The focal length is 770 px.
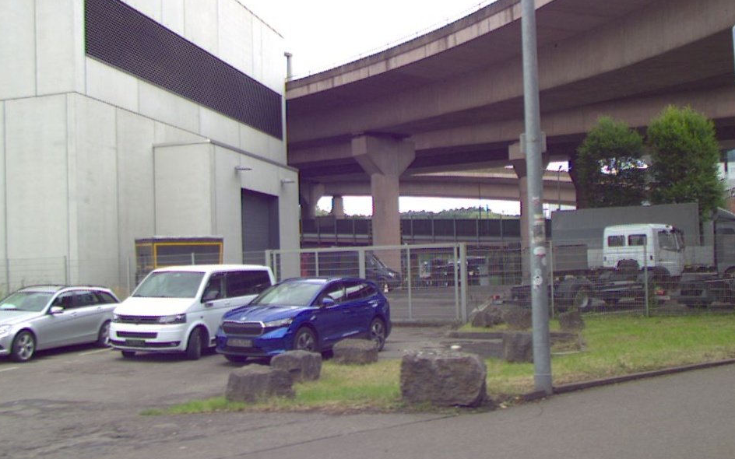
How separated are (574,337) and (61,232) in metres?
19.1

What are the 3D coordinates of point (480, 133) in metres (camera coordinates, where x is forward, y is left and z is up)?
(70.63, -10.03, 8.29)

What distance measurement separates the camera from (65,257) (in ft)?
92.2

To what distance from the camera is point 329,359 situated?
14.8 meters

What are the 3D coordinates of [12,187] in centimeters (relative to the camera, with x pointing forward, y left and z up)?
(2883, 1363, 157)

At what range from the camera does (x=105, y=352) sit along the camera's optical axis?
54.6 feet

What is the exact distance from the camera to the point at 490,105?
147 feet

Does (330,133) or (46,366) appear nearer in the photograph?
(46,366)

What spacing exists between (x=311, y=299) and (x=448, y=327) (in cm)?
811

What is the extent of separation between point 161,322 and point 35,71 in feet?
58.3

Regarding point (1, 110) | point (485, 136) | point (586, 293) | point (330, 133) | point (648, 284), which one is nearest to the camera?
point (648, 284)

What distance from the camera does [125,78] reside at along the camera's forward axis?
1250 inches

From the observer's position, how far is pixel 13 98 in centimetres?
2891

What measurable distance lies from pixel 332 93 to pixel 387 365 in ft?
134

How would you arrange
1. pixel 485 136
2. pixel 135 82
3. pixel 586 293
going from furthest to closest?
pixel 485 136 > pixel 135 82 > pixel 586 293

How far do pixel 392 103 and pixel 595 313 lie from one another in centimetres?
3132

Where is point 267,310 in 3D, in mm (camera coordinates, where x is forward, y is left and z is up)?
(14419, 1891, -1475)

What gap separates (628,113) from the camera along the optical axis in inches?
2478

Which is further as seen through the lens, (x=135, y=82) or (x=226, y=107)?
(x=226, y=107)

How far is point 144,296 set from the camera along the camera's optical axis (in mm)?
15883

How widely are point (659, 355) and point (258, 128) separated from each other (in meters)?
37.8

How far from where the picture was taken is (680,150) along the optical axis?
50650 mm

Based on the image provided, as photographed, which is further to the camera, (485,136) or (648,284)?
(485,136)
